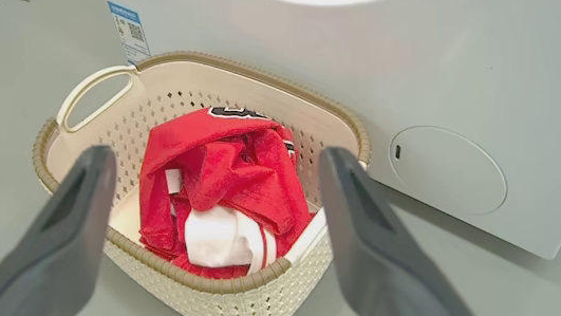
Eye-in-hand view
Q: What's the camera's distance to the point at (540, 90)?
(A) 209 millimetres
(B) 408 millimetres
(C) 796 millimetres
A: B
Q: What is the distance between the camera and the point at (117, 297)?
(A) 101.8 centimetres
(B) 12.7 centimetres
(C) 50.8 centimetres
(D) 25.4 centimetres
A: C
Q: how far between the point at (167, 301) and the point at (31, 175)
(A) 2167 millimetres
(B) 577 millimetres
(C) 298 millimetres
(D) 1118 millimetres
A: C
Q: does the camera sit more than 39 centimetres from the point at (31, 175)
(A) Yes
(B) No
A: A
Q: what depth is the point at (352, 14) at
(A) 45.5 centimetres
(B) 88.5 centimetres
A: A
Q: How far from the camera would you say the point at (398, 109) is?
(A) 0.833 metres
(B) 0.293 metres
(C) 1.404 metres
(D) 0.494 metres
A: D
